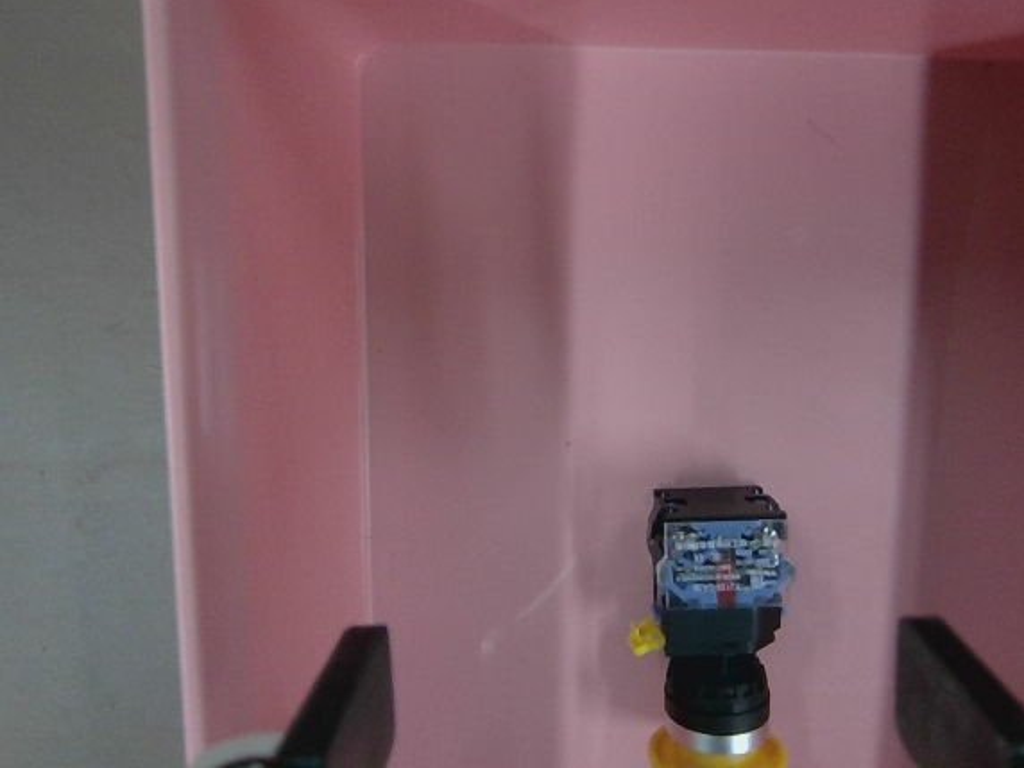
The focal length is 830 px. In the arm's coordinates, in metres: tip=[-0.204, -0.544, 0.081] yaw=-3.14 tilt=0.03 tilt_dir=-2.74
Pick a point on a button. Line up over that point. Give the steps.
Button: pixel (720, 616)
Where the gripper would land: (612, 515)
Error right in the picture ~ 0.025 m
Error up in the picture ~ -0.018 m
Picture right, in the arm's axes = (cos(yaw), sin(yaw)) = (cos(-3.14), sin(-3.14)) = (-1.000, -0.002)
Picture up, in the arm's axes = (-sin(yaw), cos(yaw)) = (0.002, -1.000)
Move = error right * picture right + error up * picture up = 0.025 * (-1.000, -0.002) + (-0.018) * (0.002, -1.000) = (-0.025, 0.018) m
Goal = tip + move = (-0.204, -0.544) + (-0.025, 0.018) = (-0.229, -0.526) m
Distance to move = sqrt((-0.025)**2 + 0.018**2) = 0.031 m
Lined up before the move (within 0.02 m)? 0.031 >= 0.02, so no
